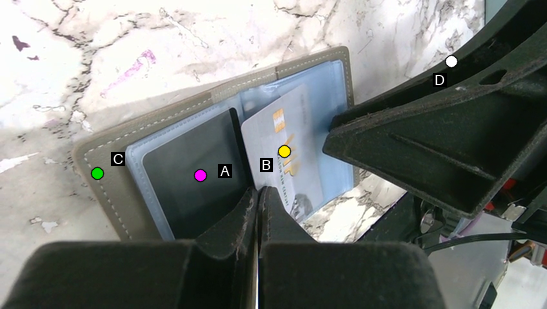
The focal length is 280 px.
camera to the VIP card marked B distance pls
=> Approx. 0.160 metres
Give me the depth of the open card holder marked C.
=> Approx. 0.112 metres
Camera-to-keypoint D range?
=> Approx. 0.147 metres
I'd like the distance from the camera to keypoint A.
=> Approx. 0.138 metres
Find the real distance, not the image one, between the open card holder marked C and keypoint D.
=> Approx. 0.179 metres
